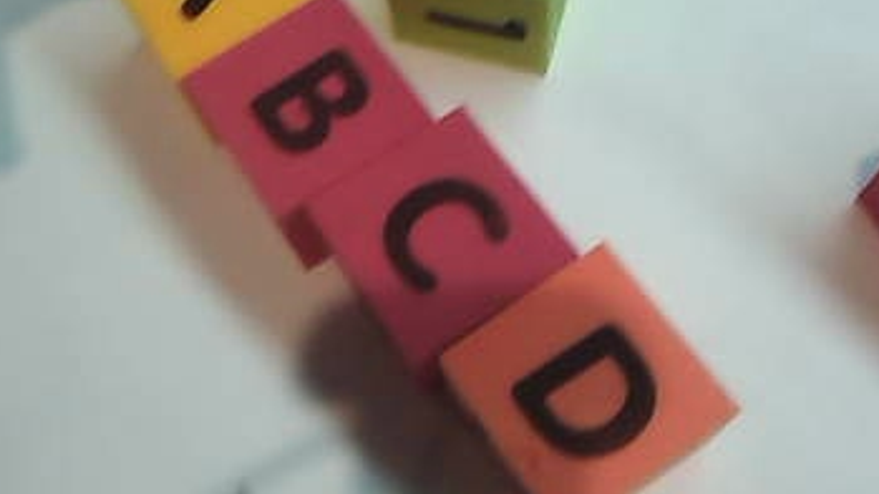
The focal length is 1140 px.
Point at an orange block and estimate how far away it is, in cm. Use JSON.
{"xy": [590, 396], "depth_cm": 26.4}
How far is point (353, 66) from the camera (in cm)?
30.4
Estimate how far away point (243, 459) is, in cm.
31.8
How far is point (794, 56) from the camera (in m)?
0.34
